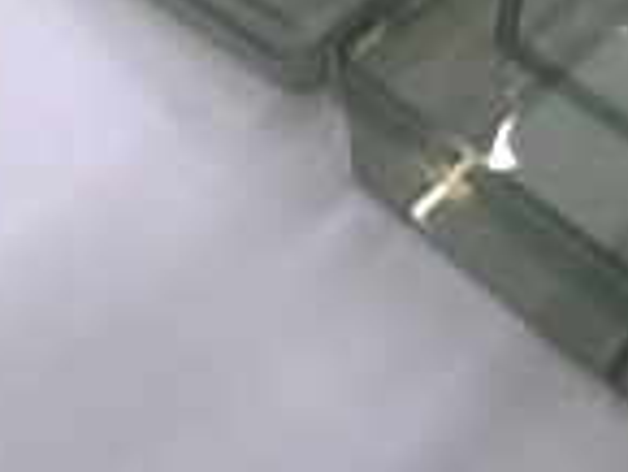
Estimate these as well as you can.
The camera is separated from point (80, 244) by 19.2 cm.
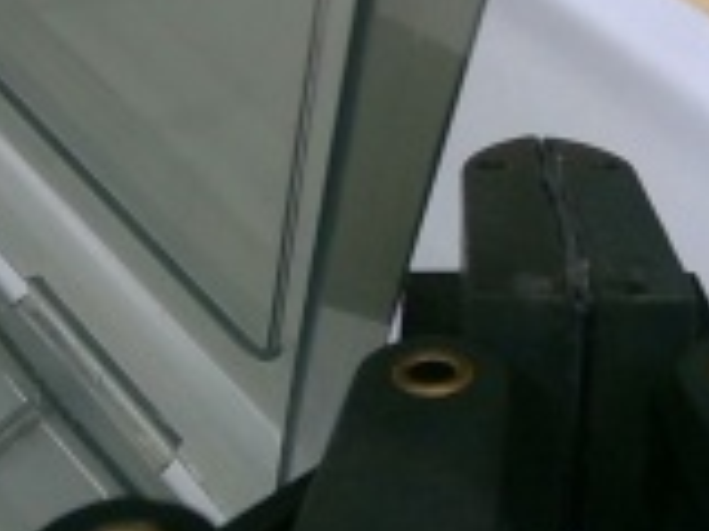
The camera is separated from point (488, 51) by 19.9 cm.
